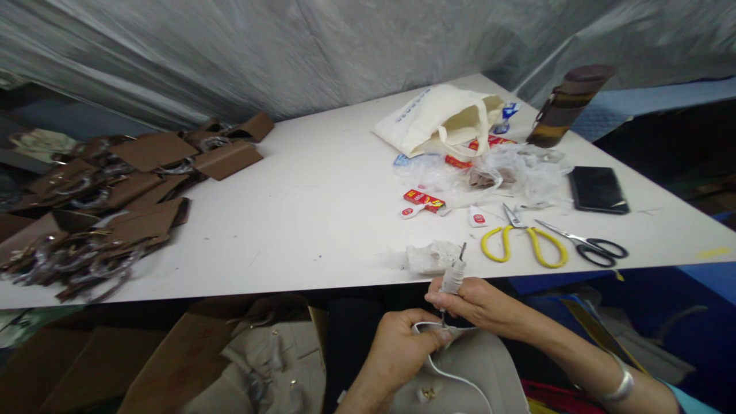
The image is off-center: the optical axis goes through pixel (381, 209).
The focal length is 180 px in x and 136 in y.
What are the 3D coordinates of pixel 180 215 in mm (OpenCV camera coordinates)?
(-722, 30, 654)

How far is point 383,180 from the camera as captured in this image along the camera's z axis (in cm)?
55.7

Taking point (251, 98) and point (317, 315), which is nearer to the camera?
point (317, 315)

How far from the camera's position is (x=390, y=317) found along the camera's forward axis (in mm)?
250

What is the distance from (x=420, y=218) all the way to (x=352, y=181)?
0.937ft

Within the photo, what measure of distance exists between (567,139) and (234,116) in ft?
5.50

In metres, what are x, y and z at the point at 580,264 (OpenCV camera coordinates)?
(0.341, 0.126, 0.313)

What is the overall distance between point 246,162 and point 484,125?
958 millimetres

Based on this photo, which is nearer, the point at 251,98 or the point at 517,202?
the point at 517,202

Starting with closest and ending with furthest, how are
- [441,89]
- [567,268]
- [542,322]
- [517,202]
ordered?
1. [542,322]
2. [567,268]
3. [517,202]
4. [441,89]

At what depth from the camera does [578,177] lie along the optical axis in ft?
1.34

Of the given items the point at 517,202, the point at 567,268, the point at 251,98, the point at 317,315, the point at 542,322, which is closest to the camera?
the point at 542,322

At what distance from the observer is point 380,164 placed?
24.31 inches

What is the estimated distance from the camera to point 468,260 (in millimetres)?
353

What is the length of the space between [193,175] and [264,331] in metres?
0.96

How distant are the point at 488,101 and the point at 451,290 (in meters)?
0.72

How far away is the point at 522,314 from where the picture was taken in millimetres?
204

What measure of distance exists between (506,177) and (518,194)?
0.06m

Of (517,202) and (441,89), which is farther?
(441,89)

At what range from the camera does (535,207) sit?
0.40 meters

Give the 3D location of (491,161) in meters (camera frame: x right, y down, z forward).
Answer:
(0.257, -0.150, 0.430)

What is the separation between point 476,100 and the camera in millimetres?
518

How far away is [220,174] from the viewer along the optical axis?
2.553ft
